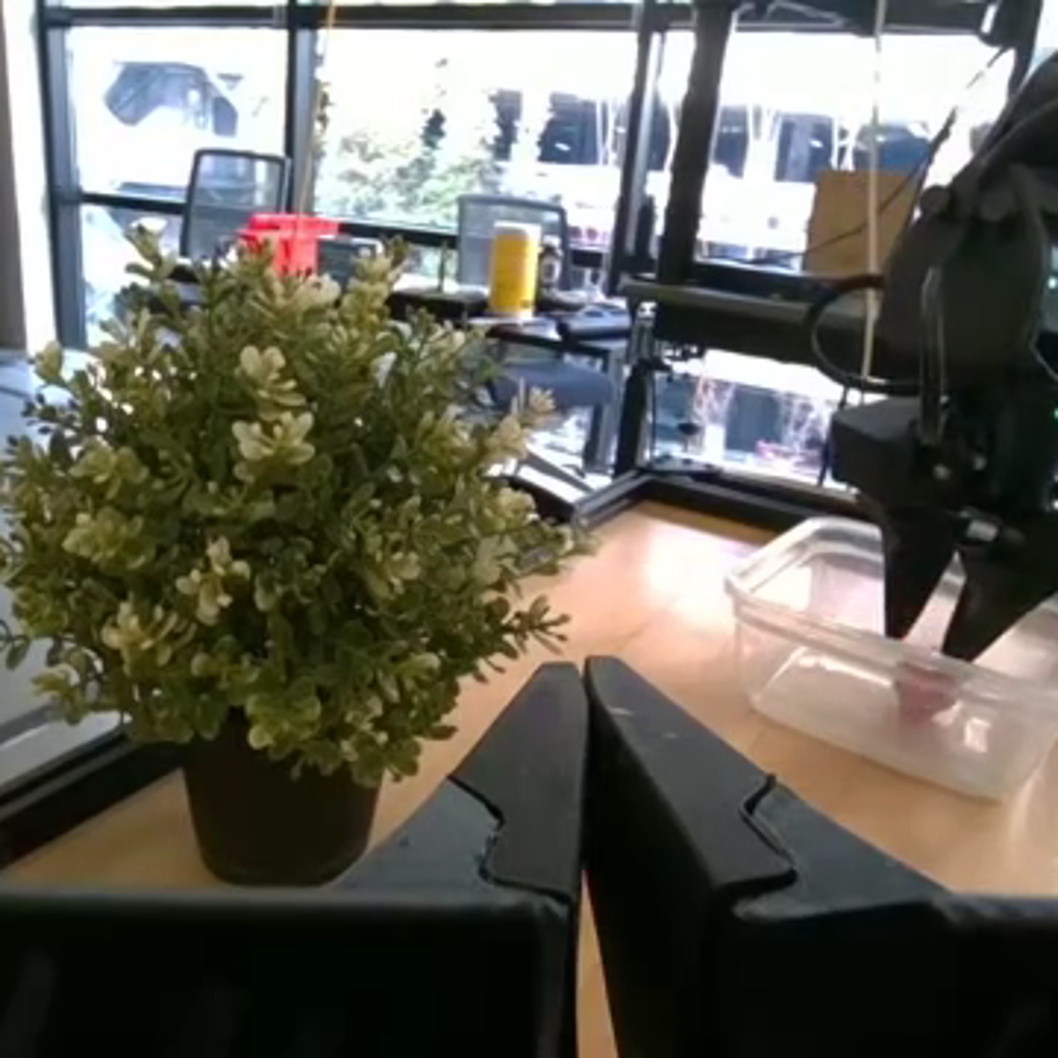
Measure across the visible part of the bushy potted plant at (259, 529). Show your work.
Actual span: about 15.4 cm
Edge pixels: (81, 718), (451, 328)
Apparent span = sqrt((451 - 81)^2 + (718 - 328)^2) = 538 px
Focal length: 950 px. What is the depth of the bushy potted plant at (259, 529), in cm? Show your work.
Distance = focal length * actual span / apparent span = 950 * 15.4 / 538 = 27.2 cm
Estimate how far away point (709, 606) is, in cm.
61.4
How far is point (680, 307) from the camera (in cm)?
117.9
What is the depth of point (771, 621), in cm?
45.9
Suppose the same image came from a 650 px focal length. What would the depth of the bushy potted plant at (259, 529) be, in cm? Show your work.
Distance = focal length * actual span / apparent span = 650 * 15.4 / 538 = 18.6 cm
